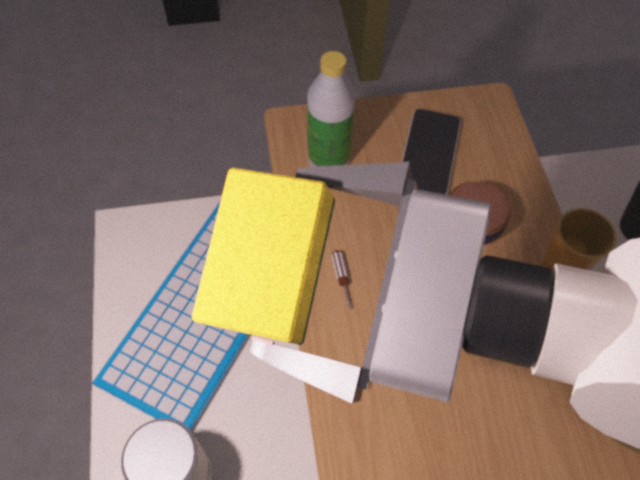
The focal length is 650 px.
the point at (311, 257) observed depth: 414 mm
depth margin the phone located at (432, 149) over the cup located at (582, 238): 124 mm
true distance the point at (597, 246) to the phone located at (432, 149): 267 mm
the screwdriver located at (341, 272) → the bottle located at (330, 113) length: 201 mm
